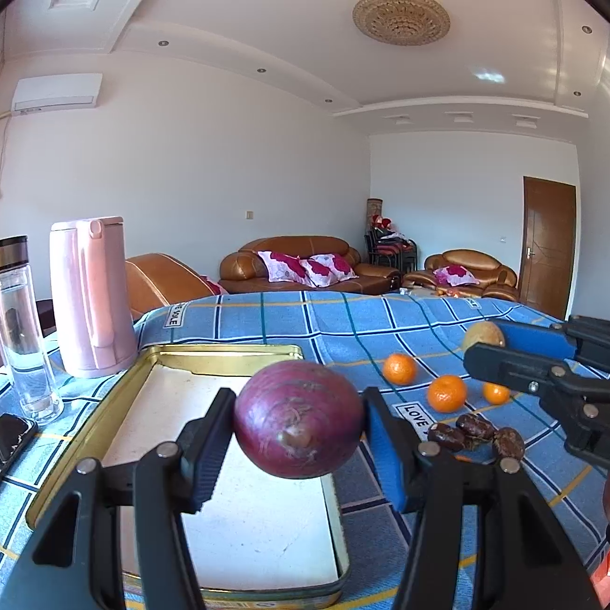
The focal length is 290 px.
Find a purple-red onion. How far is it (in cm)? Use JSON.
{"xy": [299, 419], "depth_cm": 8.8}
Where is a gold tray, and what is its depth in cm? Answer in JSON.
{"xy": [72, 450], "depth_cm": 15.2}
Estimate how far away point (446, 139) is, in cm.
336.3
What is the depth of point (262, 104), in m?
2.588
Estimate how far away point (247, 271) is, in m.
2.610
